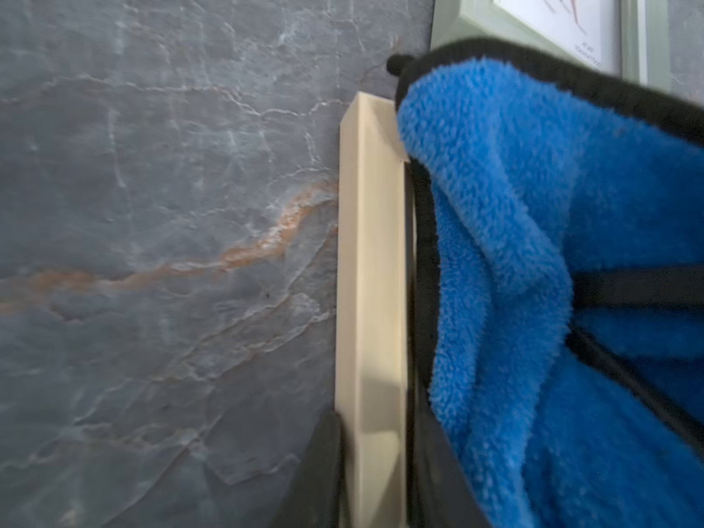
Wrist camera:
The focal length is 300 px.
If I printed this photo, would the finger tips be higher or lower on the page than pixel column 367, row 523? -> Higher
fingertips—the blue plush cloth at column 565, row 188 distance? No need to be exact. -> Approx. 4 in
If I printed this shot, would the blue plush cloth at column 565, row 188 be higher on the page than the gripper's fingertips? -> Yes
